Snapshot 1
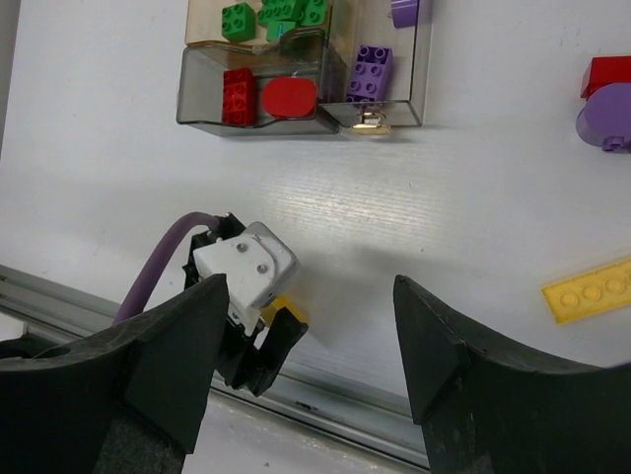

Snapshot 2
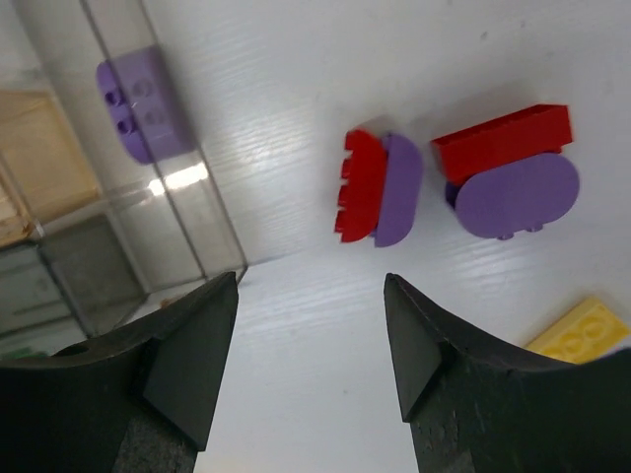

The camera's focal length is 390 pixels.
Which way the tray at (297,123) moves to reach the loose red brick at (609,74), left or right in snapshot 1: right.
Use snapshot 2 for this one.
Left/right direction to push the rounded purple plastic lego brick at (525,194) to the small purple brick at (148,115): left.
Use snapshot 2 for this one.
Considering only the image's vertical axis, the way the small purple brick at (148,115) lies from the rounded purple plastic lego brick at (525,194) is up.
